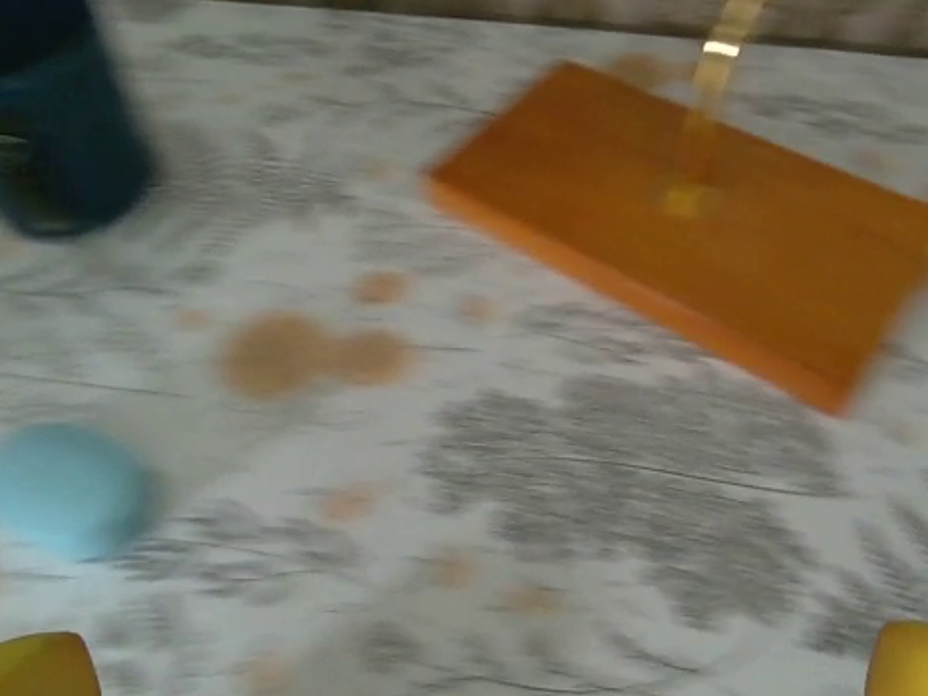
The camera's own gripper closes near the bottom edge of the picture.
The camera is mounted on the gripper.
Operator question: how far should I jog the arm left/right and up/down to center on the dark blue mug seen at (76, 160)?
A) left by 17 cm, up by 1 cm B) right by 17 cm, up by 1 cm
A
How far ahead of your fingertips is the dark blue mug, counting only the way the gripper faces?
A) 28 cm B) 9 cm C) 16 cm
A
